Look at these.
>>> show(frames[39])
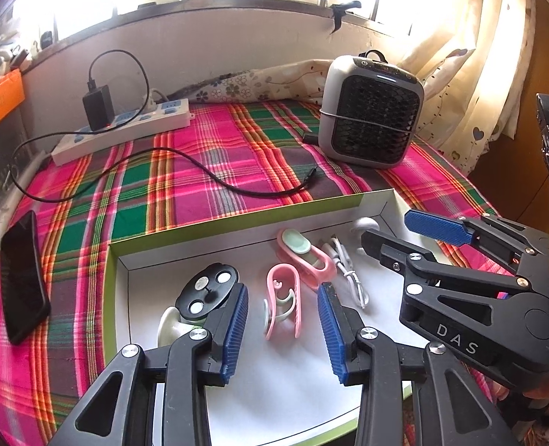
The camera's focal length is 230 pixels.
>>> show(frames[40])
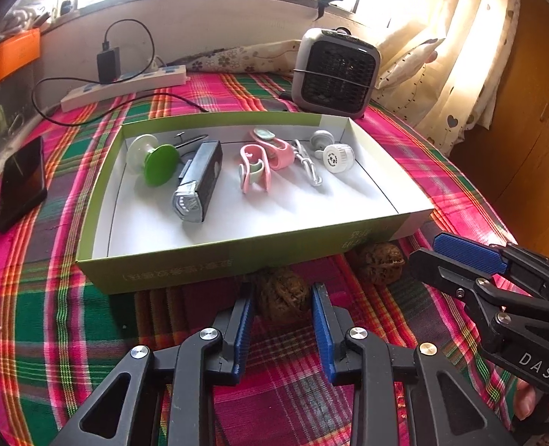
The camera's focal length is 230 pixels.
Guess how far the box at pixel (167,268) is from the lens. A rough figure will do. Approximately 104 mm.
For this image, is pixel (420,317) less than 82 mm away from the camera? No.
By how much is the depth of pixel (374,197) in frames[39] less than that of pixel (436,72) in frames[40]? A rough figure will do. 307 mm.
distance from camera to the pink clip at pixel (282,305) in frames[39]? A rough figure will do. Approximately 141 mm.
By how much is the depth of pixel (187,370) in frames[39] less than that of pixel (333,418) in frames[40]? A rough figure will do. 29 mm.
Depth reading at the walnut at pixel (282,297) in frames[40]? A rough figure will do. Approximately 108 mm.
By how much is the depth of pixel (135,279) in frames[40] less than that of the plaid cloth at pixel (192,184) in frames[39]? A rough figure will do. 126 mm.
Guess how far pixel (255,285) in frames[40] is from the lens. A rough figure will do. Approximately 118 mm.
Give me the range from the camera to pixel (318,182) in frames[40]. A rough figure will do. Approximately 196 mm.
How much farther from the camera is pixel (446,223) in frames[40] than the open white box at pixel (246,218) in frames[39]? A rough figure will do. 48 mm.
